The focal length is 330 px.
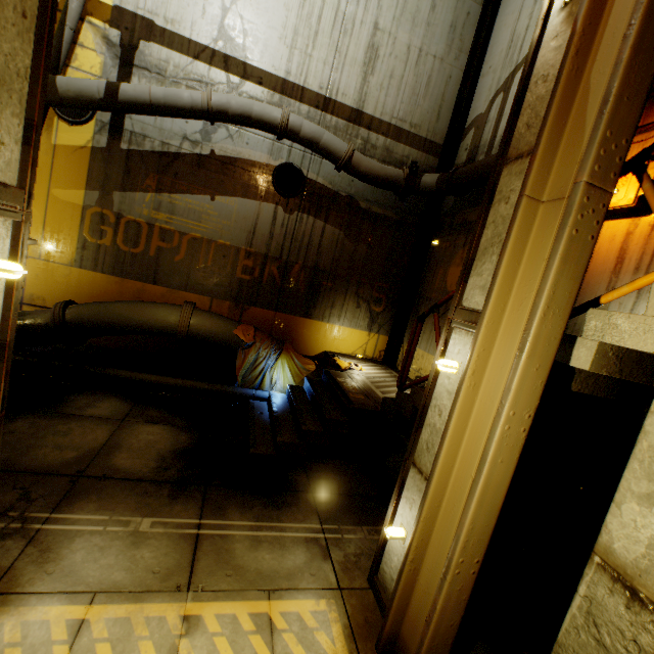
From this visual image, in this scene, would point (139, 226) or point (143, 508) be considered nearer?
point (143, 508)

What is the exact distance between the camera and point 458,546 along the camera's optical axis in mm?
2279

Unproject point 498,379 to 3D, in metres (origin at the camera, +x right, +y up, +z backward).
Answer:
(1.29, -0.40, -2.46)

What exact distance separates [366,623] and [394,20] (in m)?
11.5

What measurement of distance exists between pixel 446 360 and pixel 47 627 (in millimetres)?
3803

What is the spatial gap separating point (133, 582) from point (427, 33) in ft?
39.1

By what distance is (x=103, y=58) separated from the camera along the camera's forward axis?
270 inches

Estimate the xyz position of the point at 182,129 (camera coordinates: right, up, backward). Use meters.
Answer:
(-3.28, 4.49, -7.42)

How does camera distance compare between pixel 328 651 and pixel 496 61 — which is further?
pixel 496 61

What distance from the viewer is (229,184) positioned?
787 centimetres

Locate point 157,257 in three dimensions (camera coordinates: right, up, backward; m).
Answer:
(-4.03, 1.67, -7.80)

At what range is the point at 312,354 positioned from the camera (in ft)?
30.1

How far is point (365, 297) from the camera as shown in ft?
30.3

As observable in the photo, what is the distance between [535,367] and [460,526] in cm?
123

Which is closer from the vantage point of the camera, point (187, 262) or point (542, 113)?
point (542, 113)

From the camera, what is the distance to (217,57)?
7.32 m

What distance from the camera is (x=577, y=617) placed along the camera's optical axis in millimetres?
2291

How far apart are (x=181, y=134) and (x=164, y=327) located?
442 centimetres

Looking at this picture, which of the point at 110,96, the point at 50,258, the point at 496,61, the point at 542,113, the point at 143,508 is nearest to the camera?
the point at 542,113

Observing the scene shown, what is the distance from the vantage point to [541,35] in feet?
9.29

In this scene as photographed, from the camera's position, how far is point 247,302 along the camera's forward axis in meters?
8.49

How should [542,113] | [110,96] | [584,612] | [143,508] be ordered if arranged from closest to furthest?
[584,612], [542,113], [143,508], [110,96]

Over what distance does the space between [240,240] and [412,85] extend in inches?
235
